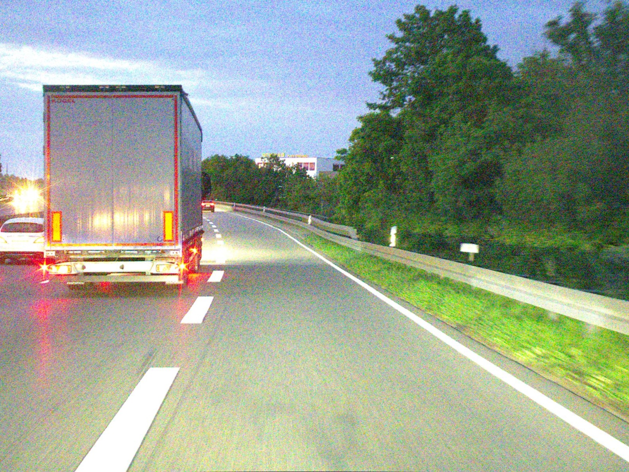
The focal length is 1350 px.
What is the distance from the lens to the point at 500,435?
942cm

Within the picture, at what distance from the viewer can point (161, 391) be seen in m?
11.7

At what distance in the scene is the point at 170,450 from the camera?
8745mm

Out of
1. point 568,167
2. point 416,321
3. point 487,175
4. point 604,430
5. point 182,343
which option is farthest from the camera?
point 487,175

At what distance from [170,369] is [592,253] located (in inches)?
608

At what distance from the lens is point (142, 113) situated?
77.5 feet

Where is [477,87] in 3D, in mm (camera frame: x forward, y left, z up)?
(48860, -5925, 5332)

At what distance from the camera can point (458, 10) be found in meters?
55.8

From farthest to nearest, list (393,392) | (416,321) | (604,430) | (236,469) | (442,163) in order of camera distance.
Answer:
(442,163), (416,321), (393,392), (604,430), (236,469)

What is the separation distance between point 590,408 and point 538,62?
150 feet

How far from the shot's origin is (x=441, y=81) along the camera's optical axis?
56978 millimetres

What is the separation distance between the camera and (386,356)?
14692mm

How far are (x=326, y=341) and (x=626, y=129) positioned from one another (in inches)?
613

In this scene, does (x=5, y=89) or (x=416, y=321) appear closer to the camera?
(x=416, y=321)

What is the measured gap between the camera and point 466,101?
50563 mm

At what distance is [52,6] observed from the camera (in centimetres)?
2328

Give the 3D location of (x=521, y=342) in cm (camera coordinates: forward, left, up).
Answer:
(1554, -238, -122)

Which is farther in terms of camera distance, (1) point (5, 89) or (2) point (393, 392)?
(1) point (5, 89)

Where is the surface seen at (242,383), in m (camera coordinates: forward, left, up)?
(12.29, 0.66, -1.34)

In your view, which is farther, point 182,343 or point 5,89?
point 5,89

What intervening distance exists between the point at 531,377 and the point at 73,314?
1002 cm

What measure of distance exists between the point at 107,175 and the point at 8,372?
10.7 meters

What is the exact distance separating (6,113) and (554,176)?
14030 millimetres
